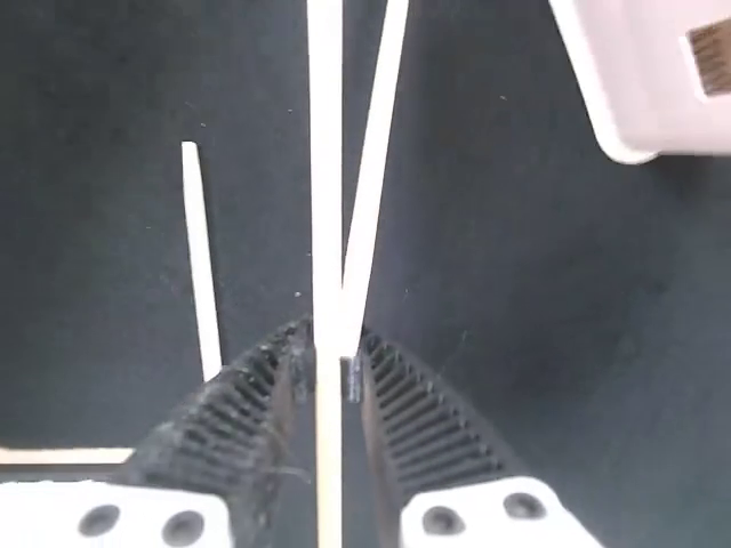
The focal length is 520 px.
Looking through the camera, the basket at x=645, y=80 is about 19 centimeters away.
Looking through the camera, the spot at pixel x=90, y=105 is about 19 centimeters away.
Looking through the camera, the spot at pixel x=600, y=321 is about 24 centimeters away.
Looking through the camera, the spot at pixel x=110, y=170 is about 19 centimeters away.
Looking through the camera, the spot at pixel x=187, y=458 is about 9 centimeters away.
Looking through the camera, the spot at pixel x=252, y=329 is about 22 centimeters away.
